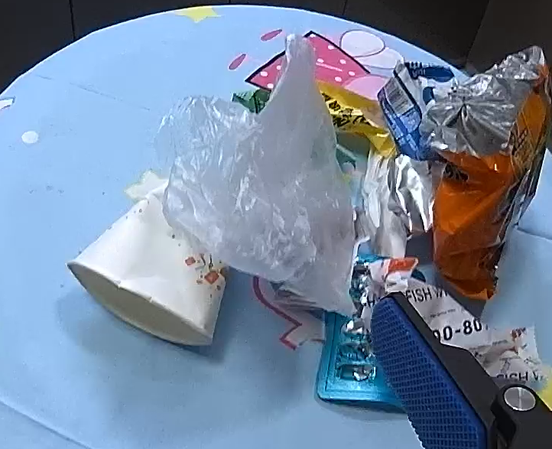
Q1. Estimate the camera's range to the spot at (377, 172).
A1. Around 34.1 centimetres.

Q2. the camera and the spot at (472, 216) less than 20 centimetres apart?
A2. No.

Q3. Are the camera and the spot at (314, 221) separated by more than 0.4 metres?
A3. No.

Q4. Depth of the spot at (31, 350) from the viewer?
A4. Around 23.1 centimetres.

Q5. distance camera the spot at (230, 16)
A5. Around 48.1 centimetres.

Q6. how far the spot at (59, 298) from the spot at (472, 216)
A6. Around 23.8 centimetres.

